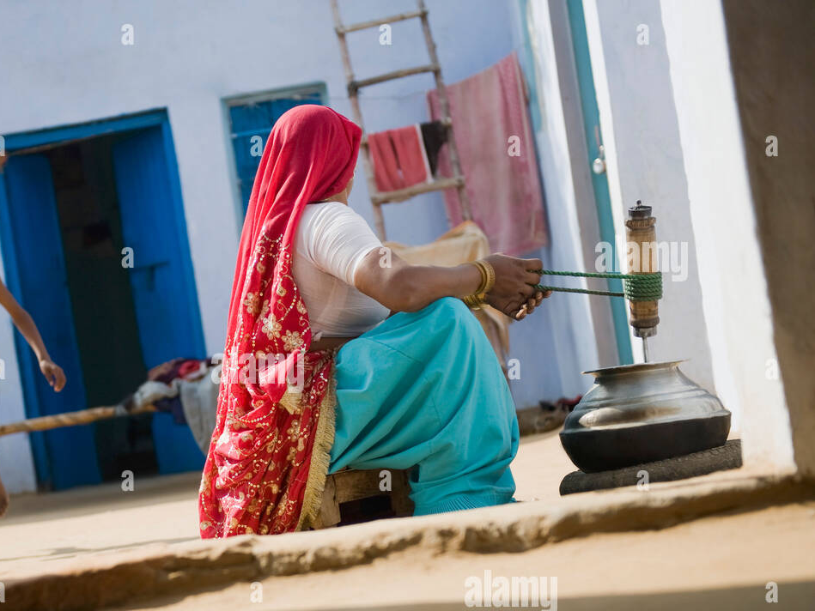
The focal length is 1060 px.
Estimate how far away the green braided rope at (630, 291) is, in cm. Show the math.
Edges: (538, 284), (662, 287)
True size ≈ 36.3 cm
Size in the image = √((662 − 538)² + (287 − 284)²) = 124 px
Distance = focal length × true size / size in the image = 1060 × 36.3 / 124 = 310.3 cm
